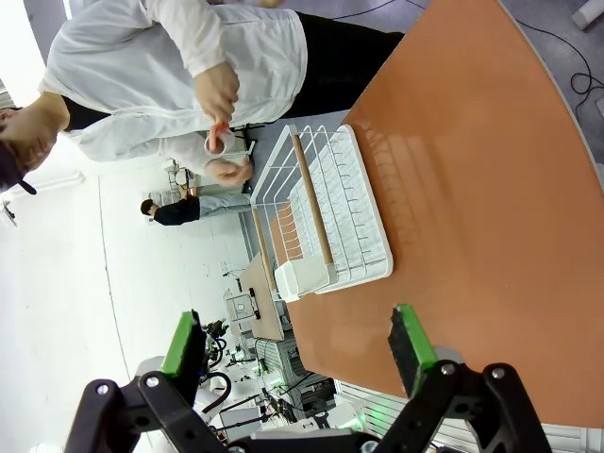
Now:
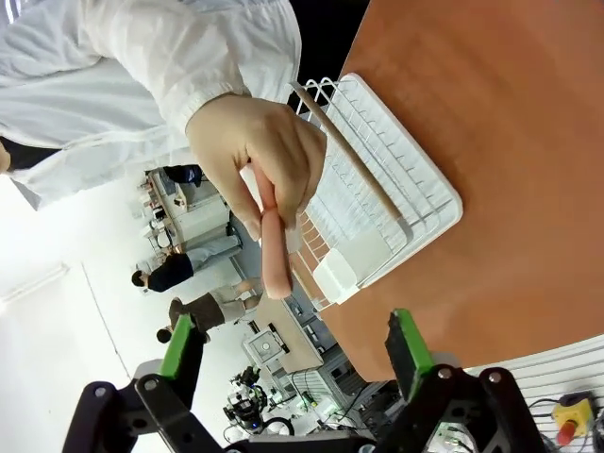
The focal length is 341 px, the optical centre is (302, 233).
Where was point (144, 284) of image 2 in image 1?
[151, 214]
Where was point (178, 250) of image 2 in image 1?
[192, 192]
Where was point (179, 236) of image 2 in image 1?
[197, 180]
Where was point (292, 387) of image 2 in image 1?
[254, 350]
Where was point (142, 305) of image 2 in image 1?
[144, 233]
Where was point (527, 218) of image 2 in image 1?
[433, 298]
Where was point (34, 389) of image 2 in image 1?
[19, 282]
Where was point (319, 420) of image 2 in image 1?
[264, 388]
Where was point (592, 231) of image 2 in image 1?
[475, 332]
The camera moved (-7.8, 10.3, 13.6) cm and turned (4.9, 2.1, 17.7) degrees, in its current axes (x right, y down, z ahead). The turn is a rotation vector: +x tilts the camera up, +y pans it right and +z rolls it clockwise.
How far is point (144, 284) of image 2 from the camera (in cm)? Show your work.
Match in image 1: (151, 214)
Lens distortion: too large to triangulate
Depth ≈ 438.9 cm
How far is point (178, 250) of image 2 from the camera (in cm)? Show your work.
Match in image 1: (192, 192)
Lens distortion: small
Without the rotation = (192, 192) rotated by (-4.9, -2.1, -17.7) degrees = (176, 258)
Disparity in y = 258 − 250 = 8 px, too small to triangulate
Depth ≈ 457.9 cm
